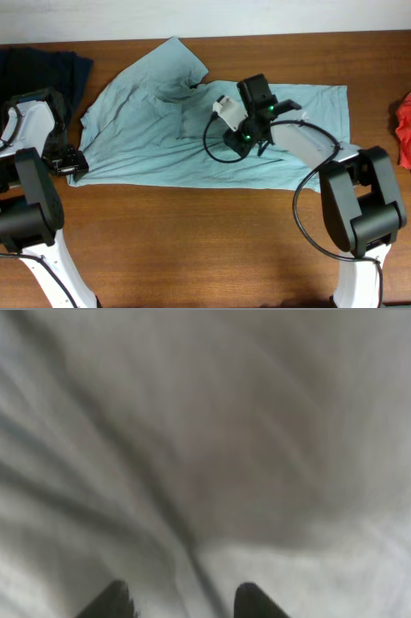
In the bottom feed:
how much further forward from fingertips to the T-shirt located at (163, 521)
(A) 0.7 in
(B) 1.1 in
B
